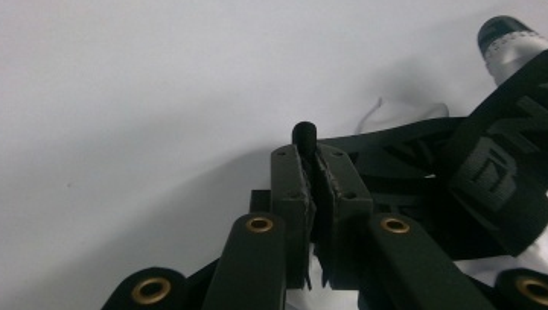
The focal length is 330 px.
In this picture, how far from the camera is the point at 92,222? Answer in a sentence. The point at 92,222 sits about 10.3 centimetres away.
Quick one: depth of the point at 61,297? Answer in a sentence. I'd say 9.0 centimetres.
Distance from the point at 92,222 to the point at 127,146? Answer in a sentence. It's about 3.0 centimetres.
Going by depth from the camera, is the point at 530,111 the nearer one relative to the point at 136,87? Yes
Is the point at 15,173 or is the point at 136,91 the farther one from the camera? Answer in a sentence. That would be the point at 136,91.
How far off is the point at 127,146 from whoever took this picture? Answer in a sentence. It's roughly 12.1 centimetres from the lens.
